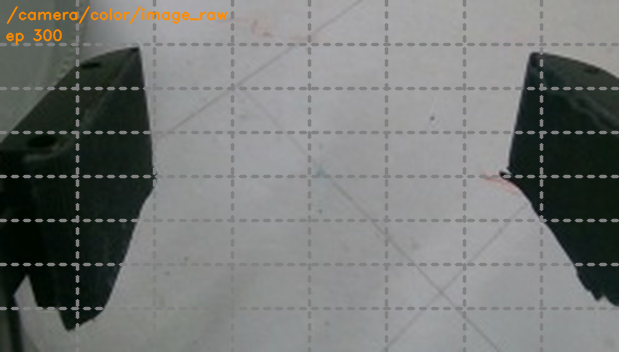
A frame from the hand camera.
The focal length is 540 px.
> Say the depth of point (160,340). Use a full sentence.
The distance between the lens and point (160,340) is 5.9 inches.
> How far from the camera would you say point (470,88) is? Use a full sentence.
The distance from the camera to point (470,88) is 7.4 inches.
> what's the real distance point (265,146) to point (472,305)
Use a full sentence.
Point (265,146) and point (472,305) are 3.1 inches apart.
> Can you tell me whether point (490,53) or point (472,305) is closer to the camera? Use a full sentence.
Of point (490,53) and point (472,305), the shallower in depth is point (472,305).
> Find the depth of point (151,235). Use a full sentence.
The estimated depth of point (151,235) from the camera is 6.3 inches.
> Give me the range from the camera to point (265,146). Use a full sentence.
The z-distance from the camera to point (265,146) is 6.9 inches.
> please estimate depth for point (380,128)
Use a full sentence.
From the lens, point (380,128) is about 7.1 inches away.
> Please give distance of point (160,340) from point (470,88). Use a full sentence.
Point (470,88) lies at a distance from point (160,340) of about 5.1 inches.
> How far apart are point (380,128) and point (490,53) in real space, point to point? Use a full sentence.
Measured point to point, point (380,128) and point (490,53) are 2.1 inches apart.
